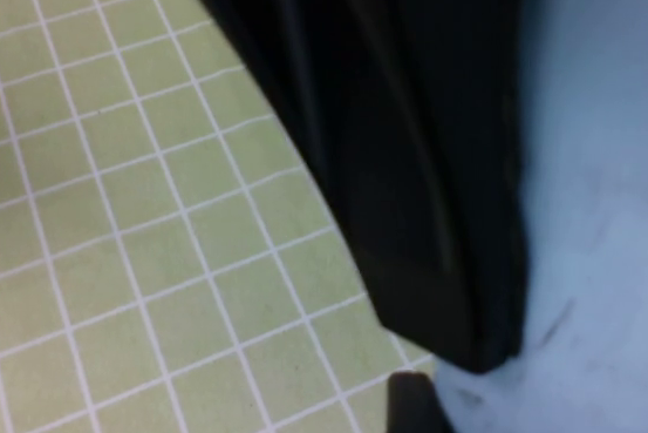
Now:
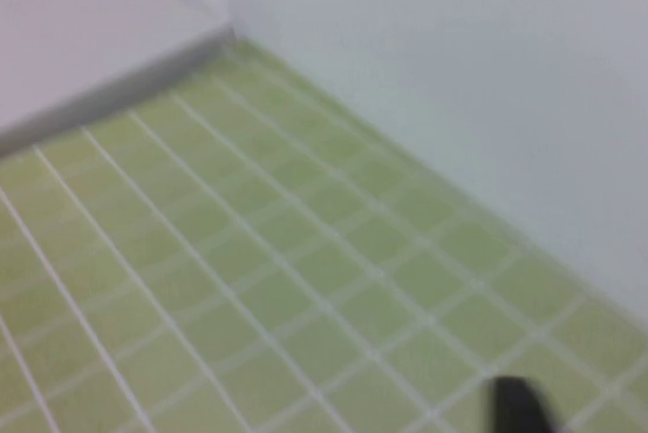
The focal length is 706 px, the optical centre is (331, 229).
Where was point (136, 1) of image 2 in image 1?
out of view
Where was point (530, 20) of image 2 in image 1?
out of view
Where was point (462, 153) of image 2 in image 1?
out of view
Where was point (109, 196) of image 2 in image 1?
out of view
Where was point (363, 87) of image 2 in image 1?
out of view
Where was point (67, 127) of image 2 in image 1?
out of view
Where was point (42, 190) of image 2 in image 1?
out of view
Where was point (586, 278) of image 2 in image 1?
out of view
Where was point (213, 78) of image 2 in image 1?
out of view
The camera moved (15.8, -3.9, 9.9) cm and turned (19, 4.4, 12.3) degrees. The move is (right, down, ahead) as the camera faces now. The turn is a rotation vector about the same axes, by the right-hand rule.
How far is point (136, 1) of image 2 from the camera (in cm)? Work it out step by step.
In image 1: out of view, so can't triangulate
Estimated depth ≈ 78.0 cm
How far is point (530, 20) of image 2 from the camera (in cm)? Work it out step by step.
In image 1: out of view, so can't triangulate
Estimated depth ≈ 38.7 cm
